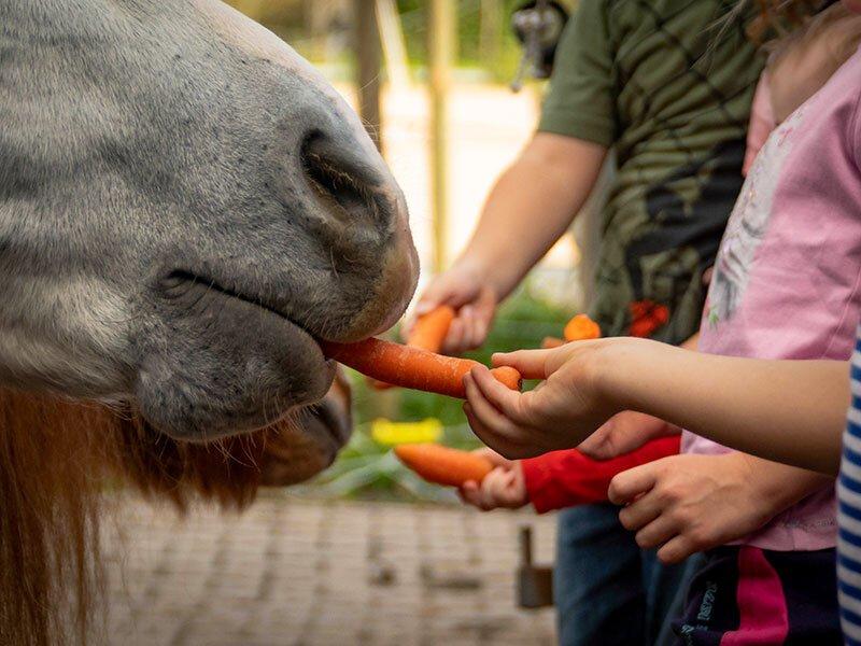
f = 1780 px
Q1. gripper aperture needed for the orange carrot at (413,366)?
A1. The orange carrot at (413,366) measures 0.021 m across.

